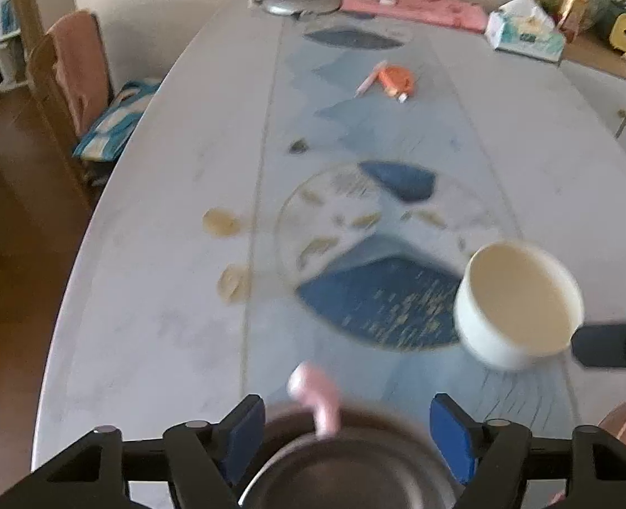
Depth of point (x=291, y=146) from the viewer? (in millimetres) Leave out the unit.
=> 499
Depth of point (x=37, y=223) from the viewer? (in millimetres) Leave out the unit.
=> 1451
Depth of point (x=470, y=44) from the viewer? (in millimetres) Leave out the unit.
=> 761
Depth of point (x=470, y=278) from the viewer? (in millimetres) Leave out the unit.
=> 314
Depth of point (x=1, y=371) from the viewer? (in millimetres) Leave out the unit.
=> 1059
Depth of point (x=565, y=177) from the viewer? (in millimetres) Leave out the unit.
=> 496
